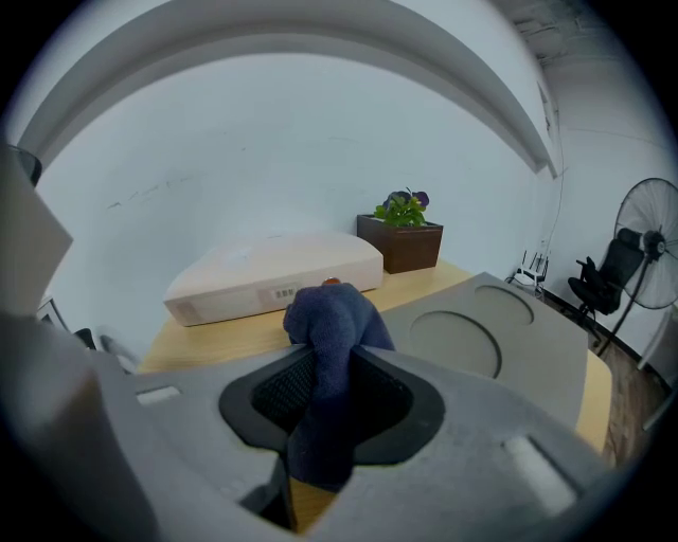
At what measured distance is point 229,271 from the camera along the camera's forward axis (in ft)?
0.692

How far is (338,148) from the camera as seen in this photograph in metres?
0.367

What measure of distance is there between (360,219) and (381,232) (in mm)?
121

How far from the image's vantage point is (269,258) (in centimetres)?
24.6

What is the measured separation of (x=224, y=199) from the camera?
0.336 metres

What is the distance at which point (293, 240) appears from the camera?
0.338 m

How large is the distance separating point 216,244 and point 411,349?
473mm

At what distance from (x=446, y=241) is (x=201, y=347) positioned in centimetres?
80.9

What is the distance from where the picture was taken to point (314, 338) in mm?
97

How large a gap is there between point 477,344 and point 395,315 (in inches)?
3.01

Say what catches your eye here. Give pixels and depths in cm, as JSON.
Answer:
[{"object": "box", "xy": [278, 276], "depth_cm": 19.7}, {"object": "dark blue cloth", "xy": [329, 337], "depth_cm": 9.5}, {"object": "planter", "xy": [402, 240], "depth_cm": 29.2}]

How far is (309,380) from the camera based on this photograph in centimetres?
9.0

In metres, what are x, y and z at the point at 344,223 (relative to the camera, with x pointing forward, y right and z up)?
(0.452, 0.026, 0.128)

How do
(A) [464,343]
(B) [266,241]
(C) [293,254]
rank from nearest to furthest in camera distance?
1. (A) [464,343]
2. (C) [293,254]
3. (B) [266,241]

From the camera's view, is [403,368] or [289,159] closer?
[403,368]

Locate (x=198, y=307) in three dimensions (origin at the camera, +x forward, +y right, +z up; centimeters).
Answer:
(17.3, -18.4, -5.3)

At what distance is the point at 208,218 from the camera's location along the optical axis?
33.9cm

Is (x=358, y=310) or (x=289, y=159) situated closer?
(x=358, y=310)
